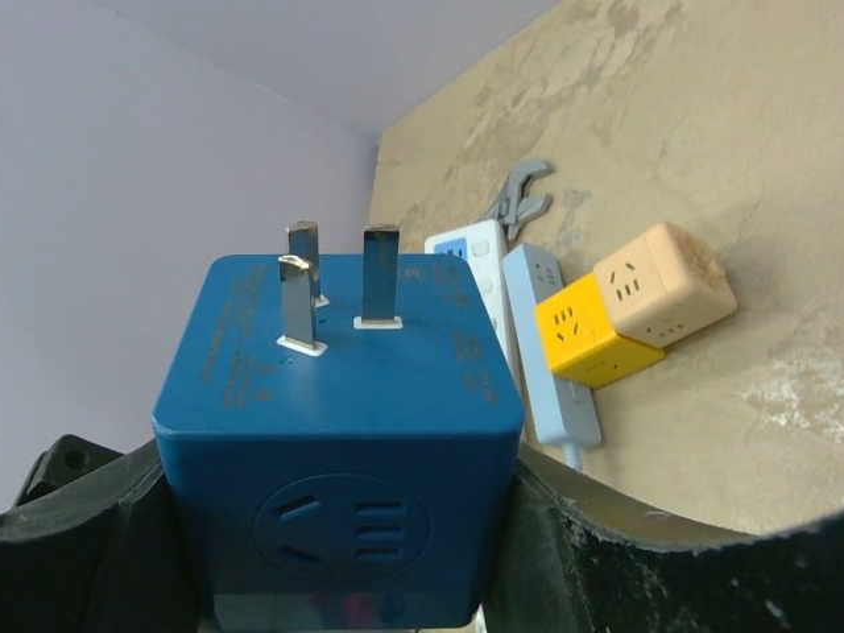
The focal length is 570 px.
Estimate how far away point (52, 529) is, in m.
0.07
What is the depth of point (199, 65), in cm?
75.2
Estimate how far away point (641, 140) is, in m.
0.47
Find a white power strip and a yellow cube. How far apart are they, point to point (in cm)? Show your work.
White power strip: pixel (474, 243), depth ≈ 55.8 cm
Yellow cube: pixel (594, 356), depth ≈ 39.7 cm
Difference across the image ≈ 11.3 cm
Depth difference = 55.8 − 39.7 = 16.1 cm
Straight-line distance = √(difference across the image² + depth difference²) = √(11.3² + 16.1²) = 19.7 cm
